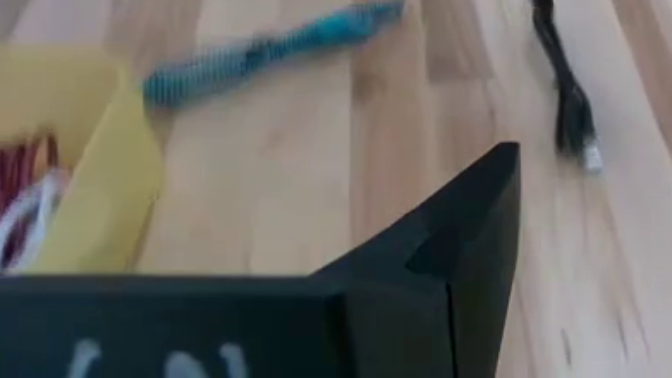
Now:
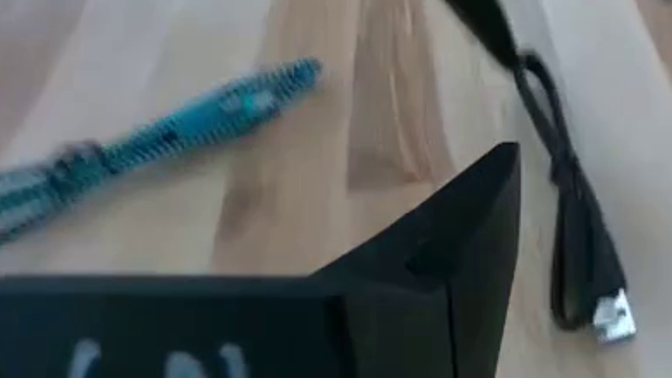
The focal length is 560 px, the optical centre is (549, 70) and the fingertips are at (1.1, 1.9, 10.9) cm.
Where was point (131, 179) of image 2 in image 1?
[287, 63]
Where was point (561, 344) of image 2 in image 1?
[563, 168]
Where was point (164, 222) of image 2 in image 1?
[316, 91]
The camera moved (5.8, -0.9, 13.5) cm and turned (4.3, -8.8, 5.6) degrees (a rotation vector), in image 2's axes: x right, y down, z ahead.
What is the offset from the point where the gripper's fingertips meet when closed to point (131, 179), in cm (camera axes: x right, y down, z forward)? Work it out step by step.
In image 1: (287, 63)
Lens distortion: small
With the camera's turn undone = (287, 63) rotated by (-4.3, 8.8, -5.6) degrees = (387, 125)
Parallax in x = 387 - 131 = 256 px
Pixels from centre = 387 - 549 = -162 px
Depth = (focal length * move right - pixels from centre * move ahead) / parallax = (560 * 5.8 - (-162) * 13.5) / 256 = (3248 - (-2187)) / 256 = 5435 / 256 = 21.2 cm
Right of the camera: about -16.1 cm
Down from the camera: about 4.2 cm
Offset = (right, down, depth) - fingertips = (-16.1, 4.2, 21.2) - (1.1, 1.9, 10.9) = (-17.2, 2.3, 10.3) cm
If I closed now, would that point be between the fingertips? no
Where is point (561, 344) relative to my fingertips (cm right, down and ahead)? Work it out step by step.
In image 1: (563, 168)
Lens distortion: small
With the camera's turn undone = (563, 168) rotated by (-4.3, 8.8, -5.6) degrees = (663, 208)
Parallax in y = 208 - 344 = -136 px
Pixels from centre = 208 - 70 = 138 px
Depth = (focal length * move down - pixels from centre * move ahead) / parallax = (560 * (-0.9) - 138 * 13.5) / (-136) = (-504 - 1863) / (-136) = -2367 / (-136) = 17.4 cm
Right of the camera = (x - centre x) * depth / focal length = (561 - 549) * 17.4 / 560 = 0.4 cm
Down from the camera = (y - centre y) * depth / focal length = (344 - 70) * 17.4 / 560 = 8.5 cm
Offset = (right, down, depth) - fingertips = (0.4, 8.5, 17.4) - (1.1, 1.9, 10.9) = (-0.7, 6.6, 6.5) cm
If I closed now, would that point be between the fingertips? no
